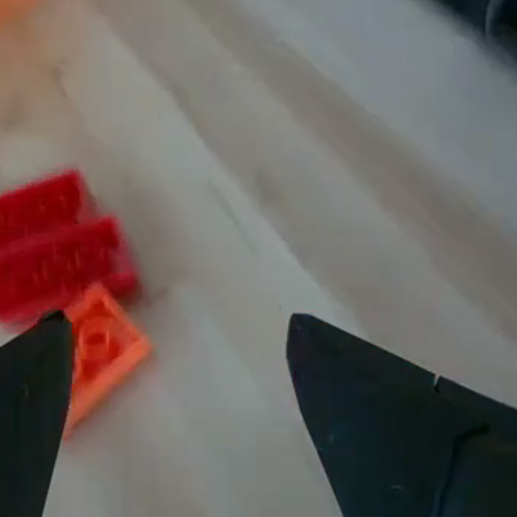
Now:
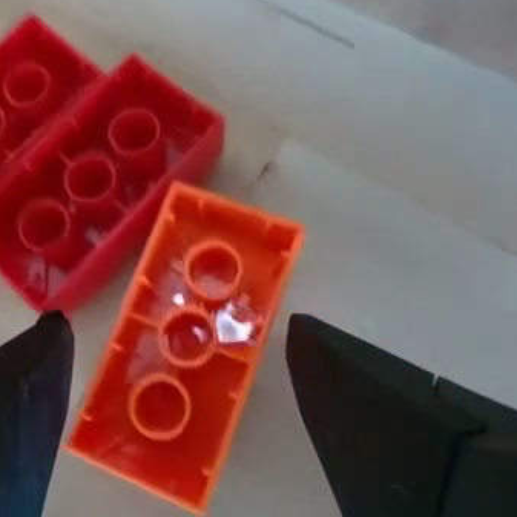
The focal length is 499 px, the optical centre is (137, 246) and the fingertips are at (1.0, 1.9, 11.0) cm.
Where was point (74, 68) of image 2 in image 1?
[80, 207]
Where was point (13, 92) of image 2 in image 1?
[45, 206]
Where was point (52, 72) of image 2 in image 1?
[68, 205]
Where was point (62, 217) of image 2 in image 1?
[33, 281]
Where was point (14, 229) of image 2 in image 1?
[10, 275]
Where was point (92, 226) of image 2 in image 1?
[44, 293]
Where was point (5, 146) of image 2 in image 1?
[27, 231]
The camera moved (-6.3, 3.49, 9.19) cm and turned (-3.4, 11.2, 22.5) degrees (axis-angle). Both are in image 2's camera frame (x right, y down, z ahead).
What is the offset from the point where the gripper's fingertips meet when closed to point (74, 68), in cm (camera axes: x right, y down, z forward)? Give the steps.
Match in image 1: (80, 207)
Lens distortion: small
Corrected for the turn = (80, 207) rotated by (3.4, -11.2, -22.5) degrees = (-38, 221)
Shift in y = 221 - 68 = 153 px
Pixels from centre = 221 - 246 = -25 px
Depth = (focal length · move down - pixels from centre · move ahead) / shift = (499 · 3.49 - (-25) · 9.19) / 153 = (1741.51 - (-229.75)) / 153 = 1971.26 / 153 = 12.9 cm
Right of the camera = (x - centre x) · depth / focal length = (74 - 137) · 12.9 / 499 = -1.6 cm
Down from the camera = (y - centre y) · depth / focal length = (68 - 246) · 12.9 / 499 = -4.6 cm
Offset = (right, down, depth) - fingertips = (-1.6, -4.6, 12.9) - (1.0, 1.9, 11.0) = (-2.6, -6.5, 1.9) cm
Between the fingers? no
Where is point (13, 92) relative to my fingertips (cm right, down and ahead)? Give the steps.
Match in image 1: (45, 206)
Lens distortion: small
Corrected for the turn = (45, 206) rotated by (3.4, -11.2, -22.5) degrees = (-74, 234)
Shift in y = 234 - 92 = 142 px
Pixels from centre = 234 - 246 = -12 px
Depth = (focal length · move down - pixels from centre · move ahead) / shift = (499 · 3.49 - (-12) · 9.19) / 142 = (1741.51 - (-110.28)) / 142 = 1851.79 / 142 = 13.0 cm
Right of the camera = (x - centre x) · depth / focal length = (13 - 137) · 13.0 / 499 = -3.2 cm
Down from the camera = (y - centre y) · depth / focal length = (92 - 246) · 13.0 / 499 = -4.0 cm
Offset = (right, down, depth) - fingertips = (-3.2, -4.0, 13.0) - (1.0, 1.9, 11.0) = (-4.2, -5.9, 2.0) cm
Between the fingers? no
